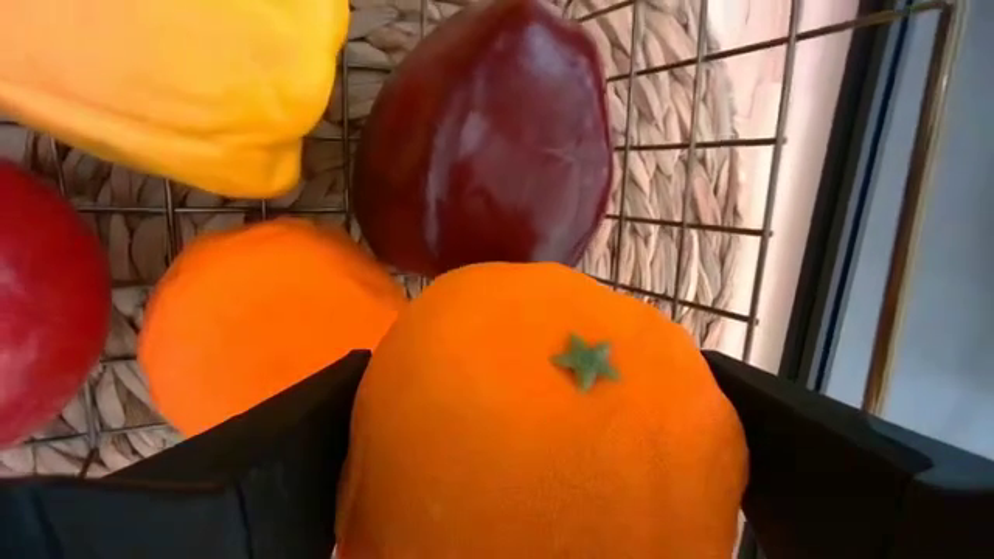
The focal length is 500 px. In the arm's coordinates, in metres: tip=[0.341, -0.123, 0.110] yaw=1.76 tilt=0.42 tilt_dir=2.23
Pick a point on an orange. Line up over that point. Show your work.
Orange: at (535, 412)
Going straight down, the gripper lands at: (541, 367)
Offset right in the picture ≈ -0.018 m
Offset up in the picture ≈ 0.007 m (measured parallel to the ground, though from here the point appears below the landing spot)
Picture right, in the arm's axes = (cos(yaw), sin(yaw)) = (cos(1.76), sin(1.76)) = (-0.188, 0.982)
Picture up, in the arm's axes = (-sin(yaw), cos(yaw)) = (-0.982, -0.188)
Move = offset right × picture right + offset up × picture up = -0.018 × (-0.188, 0.982) + 0.007 × (-0.982, -0.188) = (-0.003, -0.019) m
Goal = tip + move = (0.341, -0.123) + (-0.003, -0.019) = (0.338, -0.142) m
Length of the move = √((-0.003)² + (-0.019)²) = 0.019 m
Lined up before moving (within 0.02 m)? 0.019 < 0.02, so yes
